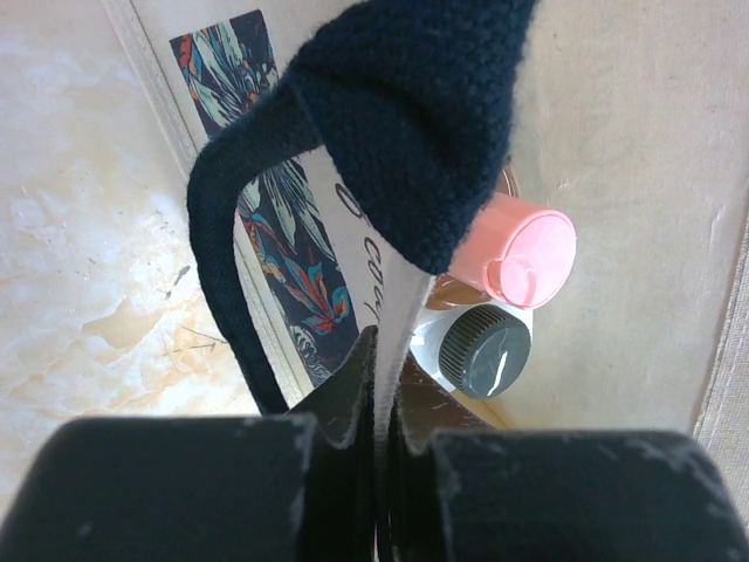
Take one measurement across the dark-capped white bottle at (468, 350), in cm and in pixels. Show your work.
Physical span ≈ 3.3 cm
Endpoints: (458, 390), (482, 304)
Span in pixels = sqrt((482 - 458)^2 + (390 - 304)^2) = 89 px
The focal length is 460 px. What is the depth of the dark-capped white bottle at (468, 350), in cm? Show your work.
Distance = focal length * physical span / span in pixels = 460 * 3.3 / 89 = 17.1 cm
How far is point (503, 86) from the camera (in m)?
0.051
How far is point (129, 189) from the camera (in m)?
0.251
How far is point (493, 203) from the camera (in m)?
0.123
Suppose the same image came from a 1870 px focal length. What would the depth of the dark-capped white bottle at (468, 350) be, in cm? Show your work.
Distance = focal length * physical span / span in pixels = 1870 * 3.3 / 89 = 69.3 cm
